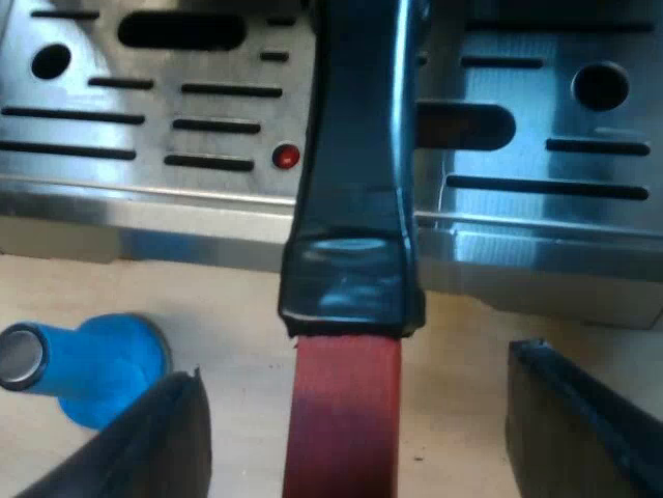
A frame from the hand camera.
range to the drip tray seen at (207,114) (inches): 9.9
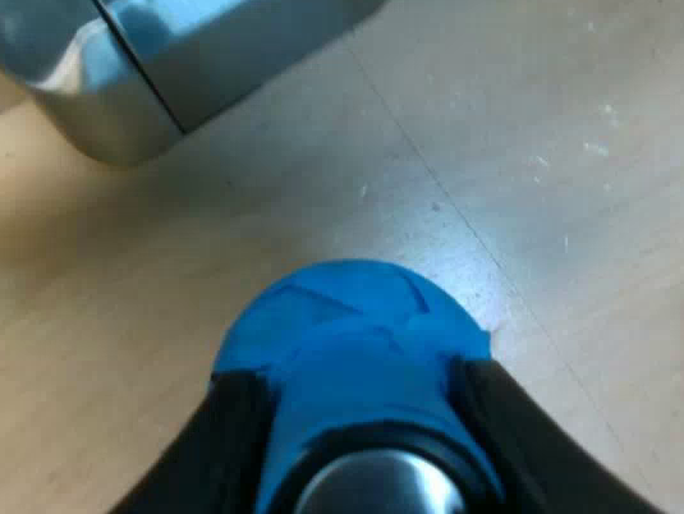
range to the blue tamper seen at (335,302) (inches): 5.0
